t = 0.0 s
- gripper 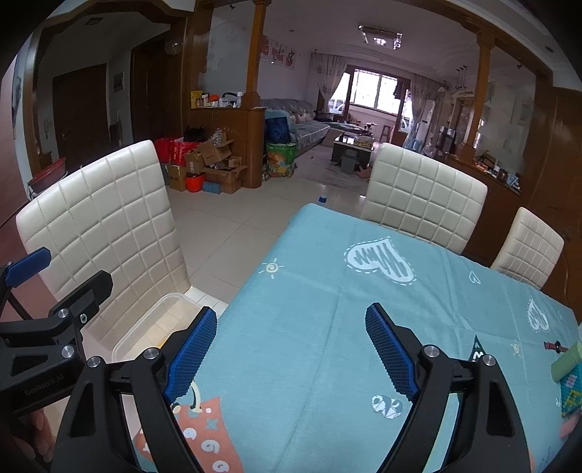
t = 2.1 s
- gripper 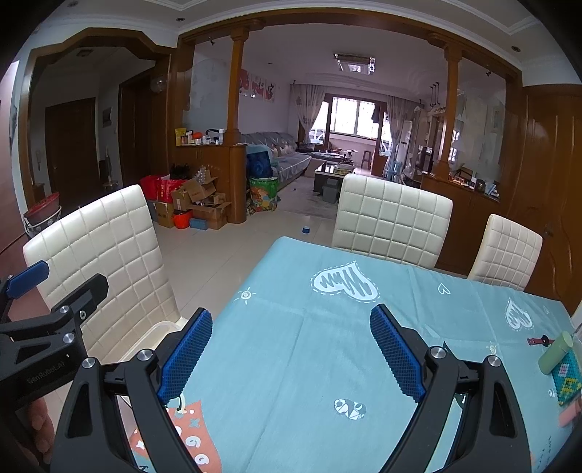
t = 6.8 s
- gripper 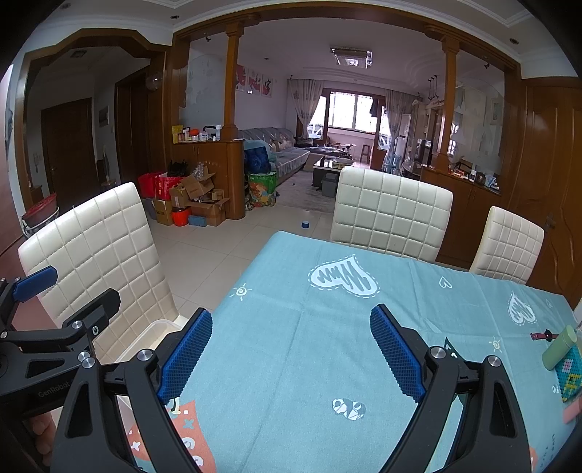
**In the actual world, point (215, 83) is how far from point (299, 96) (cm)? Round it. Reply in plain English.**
393 cm or so.

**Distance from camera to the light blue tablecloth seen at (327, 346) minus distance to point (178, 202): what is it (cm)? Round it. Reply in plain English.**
Approximately -180 cm.

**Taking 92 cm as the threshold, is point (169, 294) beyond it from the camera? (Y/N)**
N.

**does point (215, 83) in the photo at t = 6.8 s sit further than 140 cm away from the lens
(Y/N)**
Y.

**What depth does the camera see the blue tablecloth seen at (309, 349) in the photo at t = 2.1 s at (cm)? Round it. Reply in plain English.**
About 36 cm from the camera.

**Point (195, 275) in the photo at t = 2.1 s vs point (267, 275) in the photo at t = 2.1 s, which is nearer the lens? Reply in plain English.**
Point (267, 275) in the photo at t = 2.1 s sits closer.

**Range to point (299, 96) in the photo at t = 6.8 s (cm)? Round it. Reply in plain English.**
495 cm, roughly.

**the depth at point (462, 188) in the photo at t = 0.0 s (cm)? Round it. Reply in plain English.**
About 52 cm from the camera.

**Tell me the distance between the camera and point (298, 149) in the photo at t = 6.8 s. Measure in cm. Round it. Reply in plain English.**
Maybe 478 cm.

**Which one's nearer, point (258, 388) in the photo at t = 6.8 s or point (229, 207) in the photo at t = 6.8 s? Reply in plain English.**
Point (258, 388) in the photo at t = 6.8 s is in front.

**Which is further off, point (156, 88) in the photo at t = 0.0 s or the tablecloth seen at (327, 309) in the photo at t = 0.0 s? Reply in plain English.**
Probably point (156, 88) in the photo at t = 0.0 s.

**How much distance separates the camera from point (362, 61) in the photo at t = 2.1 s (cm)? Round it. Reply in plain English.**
Its depth is about 260 cm.

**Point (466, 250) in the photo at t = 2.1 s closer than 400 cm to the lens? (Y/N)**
Y.

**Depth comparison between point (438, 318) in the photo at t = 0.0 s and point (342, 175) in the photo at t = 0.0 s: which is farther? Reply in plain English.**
Point (342, 175) in the photo at t = 0.0 s, by depth.

